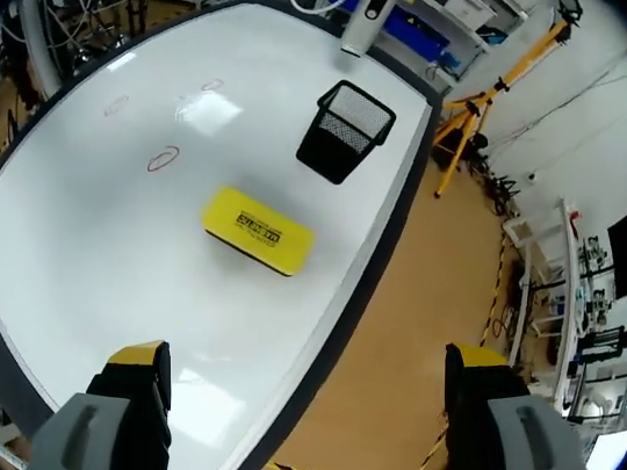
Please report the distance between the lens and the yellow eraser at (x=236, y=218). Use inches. 9.1 in
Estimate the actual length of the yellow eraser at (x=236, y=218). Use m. 0.110 m
